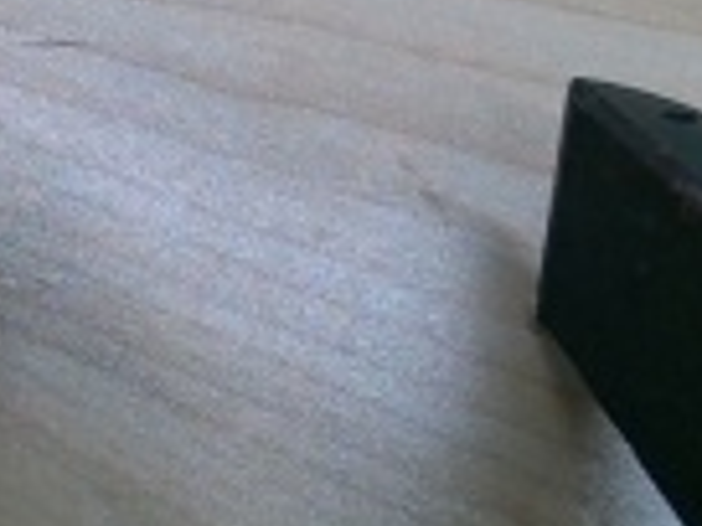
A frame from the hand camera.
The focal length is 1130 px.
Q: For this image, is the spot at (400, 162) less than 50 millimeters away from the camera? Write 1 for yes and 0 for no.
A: 0
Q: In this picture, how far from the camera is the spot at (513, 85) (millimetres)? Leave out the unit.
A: 121
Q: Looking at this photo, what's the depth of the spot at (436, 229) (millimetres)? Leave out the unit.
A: 113
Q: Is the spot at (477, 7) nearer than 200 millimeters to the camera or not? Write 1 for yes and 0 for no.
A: 1
